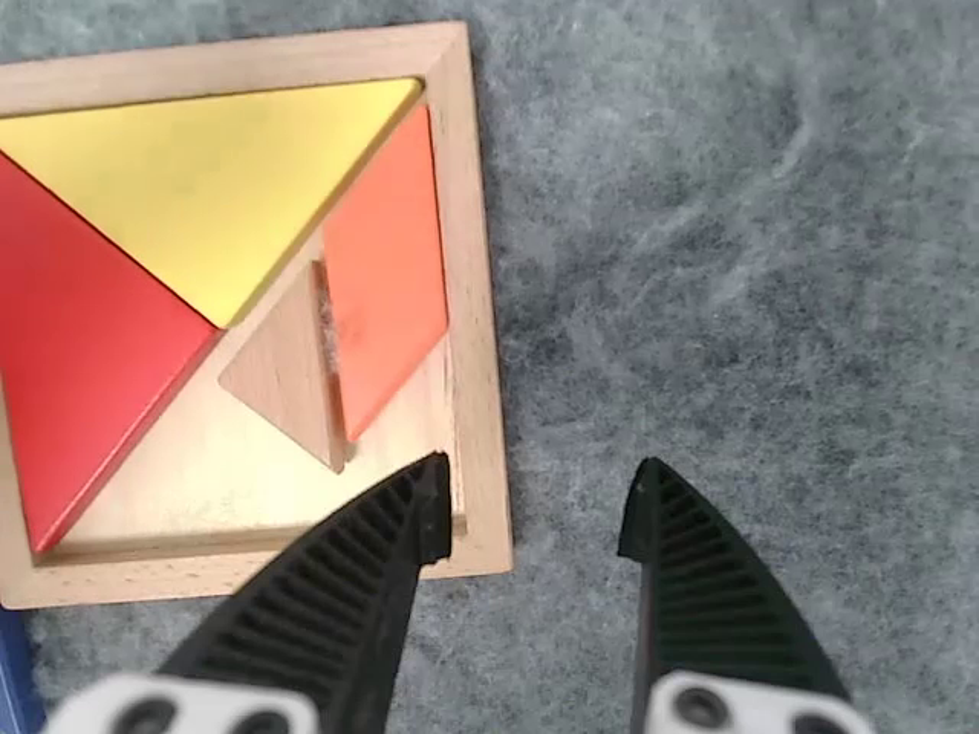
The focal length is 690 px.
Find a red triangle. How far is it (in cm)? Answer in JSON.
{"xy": [84, 344], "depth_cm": 16.4}
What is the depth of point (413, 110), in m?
0.16
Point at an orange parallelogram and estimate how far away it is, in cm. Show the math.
Pixel: (390, 282)
Opposite edges: (327, 279), (443, 267)
Size in pixels = sqrt((443 - 327)^2 + (279 - 267)^2) = 117 px
Physical size: about 2.7 cm
Depth = focal length * physical size / size in pixels = 690 * 2.7 / 117 = 15.9 cm
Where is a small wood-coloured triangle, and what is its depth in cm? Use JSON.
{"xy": [292, 375], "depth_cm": 16.4}
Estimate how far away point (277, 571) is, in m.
0.10
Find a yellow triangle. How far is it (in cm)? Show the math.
Pixel: (207, 170)
Opposite edges: (208, 96), (231, 324)
Size in pixels = sqrt((231 - 208)^2 + (324 - 96)^2) = 229 px
Physical size: about 5.1 cm
Depth = focal length * physical size / size in pixels = 690 * 5.1 / 229 = 15.4 cm
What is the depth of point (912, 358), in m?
0.17
